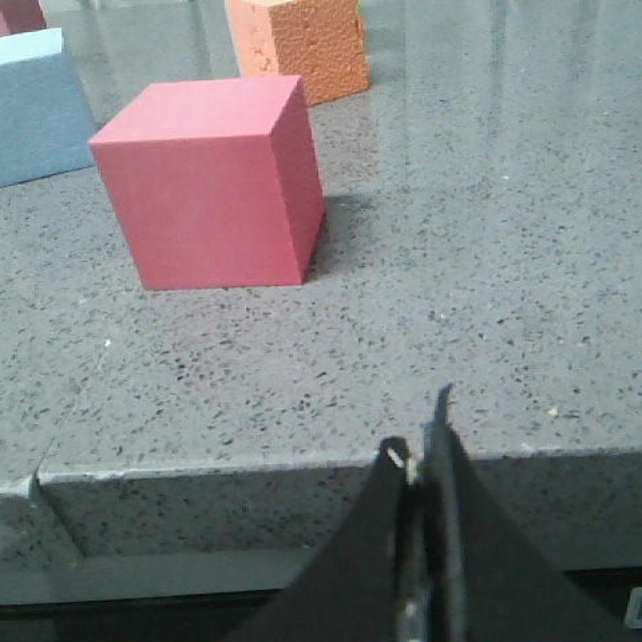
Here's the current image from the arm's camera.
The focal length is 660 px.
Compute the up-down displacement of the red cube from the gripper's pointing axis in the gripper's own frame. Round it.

Up: 3 cm.

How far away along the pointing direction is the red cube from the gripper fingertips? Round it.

About 13 cm.

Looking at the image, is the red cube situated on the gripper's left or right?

Left.

